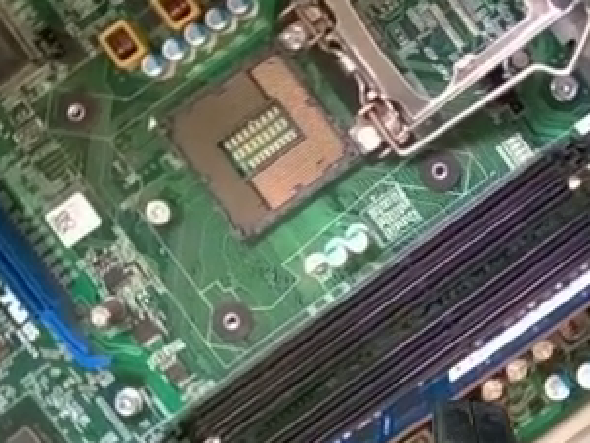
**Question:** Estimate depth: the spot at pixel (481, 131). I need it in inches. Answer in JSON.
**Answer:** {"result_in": 8.6}

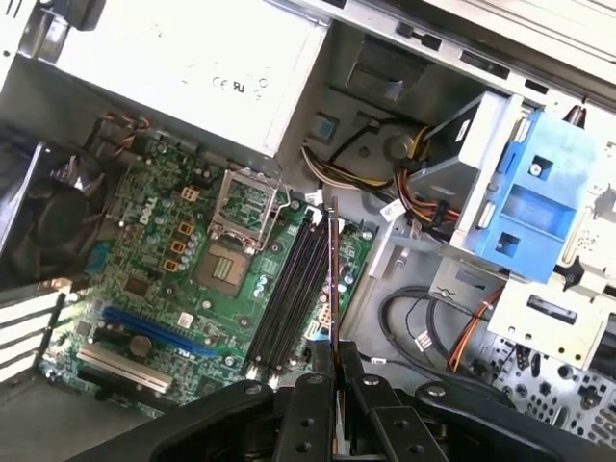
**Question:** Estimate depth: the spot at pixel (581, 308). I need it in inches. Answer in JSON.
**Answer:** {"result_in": 8.2}

